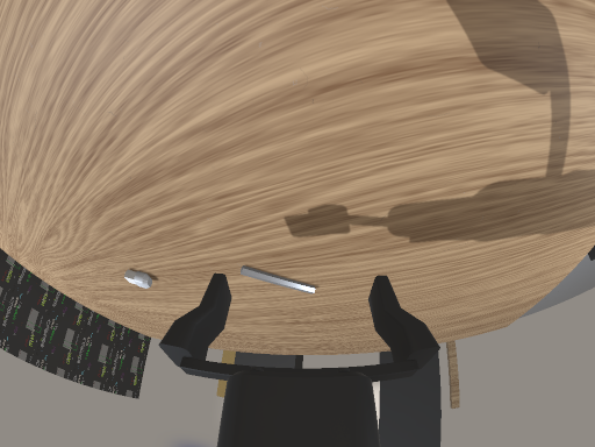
Question: farther from camera: the plug at pixel (138, 278) or point (489, 204)?
Answer: The plug at pixel (138, 278).

Question: Tell me whether point (303, 56) is closer to the camera than point (302, 155).
Answer: Yep.

Question: Is point (209, 37) further away from the camera than point (336, 197)?
Answer: Nope.

Question: depth from camera for point (540, 125)
Answer: ~0.079 metres.

Question: Depth to point (398, 107), please.
Answer: ~0.094 metres.

Question: Distance of point (398, 107) relative to the plug at pixel (138, 278)?
Answer: ~0.320 metres.

Question: Distance between point (303, 56) and point (540, 125) please
Answer: ~0.132 metres.

Question: What distance separates point (209, 37) from point (489, 204)?
Answer: ~0.187 metres.

